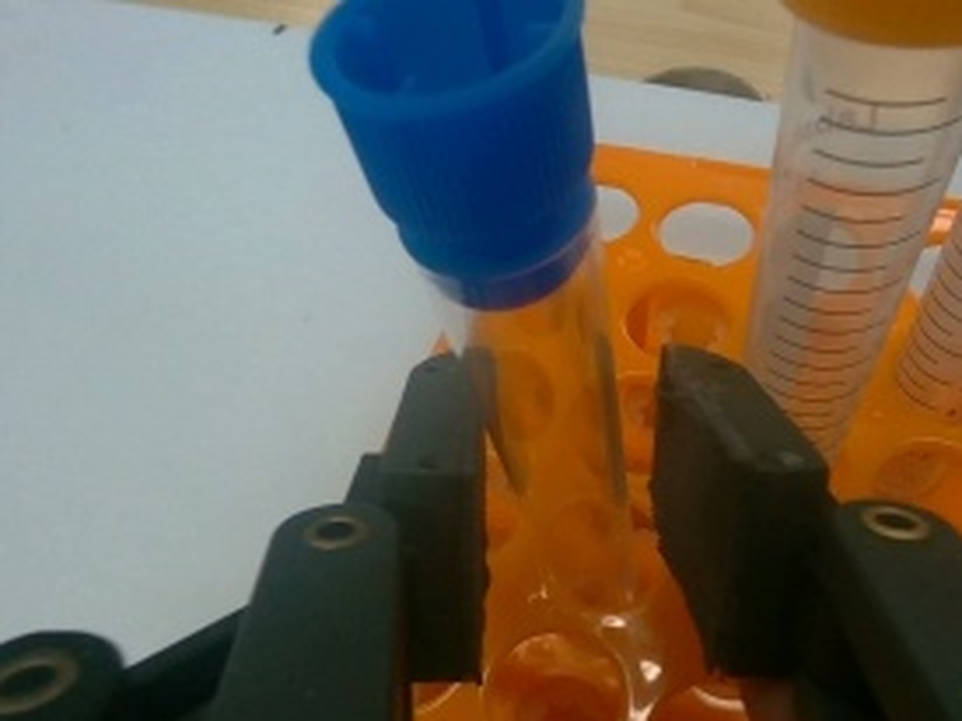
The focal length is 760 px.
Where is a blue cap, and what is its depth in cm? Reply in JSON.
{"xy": [432, 106], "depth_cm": 4.6}
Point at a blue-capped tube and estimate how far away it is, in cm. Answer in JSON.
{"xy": [463, 190], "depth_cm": 5.1}
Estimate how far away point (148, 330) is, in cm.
21.0
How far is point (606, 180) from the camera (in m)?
0.157
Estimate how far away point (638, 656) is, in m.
0.106
